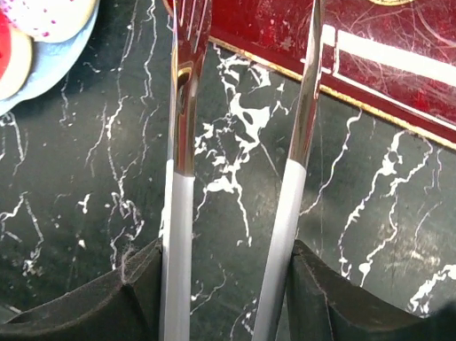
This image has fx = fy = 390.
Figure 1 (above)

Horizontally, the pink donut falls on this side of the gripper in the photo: left
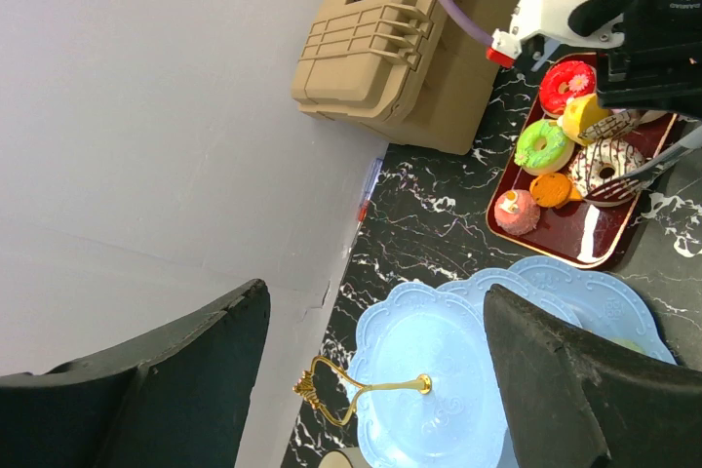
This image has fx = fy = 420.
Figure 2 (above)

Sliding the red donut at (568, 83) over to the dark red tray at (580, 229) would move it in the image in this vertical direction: down.
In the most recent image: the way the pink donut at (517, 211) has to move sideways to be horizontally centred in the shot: left.
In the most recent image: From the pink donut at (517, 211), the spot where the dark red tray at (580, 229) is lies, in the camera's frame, 6.0 centimetres to the right, 2.1 centimetres down and 3.1 centimetres back.
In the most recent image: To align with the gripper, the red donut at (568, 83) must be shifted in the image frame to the left.
